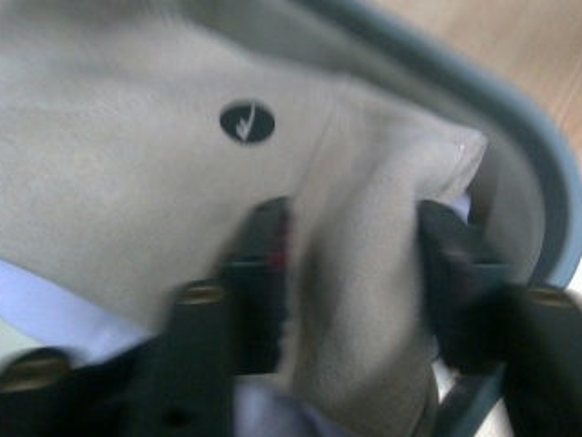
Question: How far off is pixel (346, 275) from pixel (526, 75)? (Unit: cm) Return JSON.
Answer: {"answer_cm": 17.6}

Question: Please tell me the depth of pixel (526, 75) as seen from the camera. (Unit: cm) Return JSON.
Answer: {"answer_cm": 19.7}

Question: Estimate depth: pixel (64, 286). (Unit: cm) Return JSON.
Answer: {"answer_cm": 9.0}

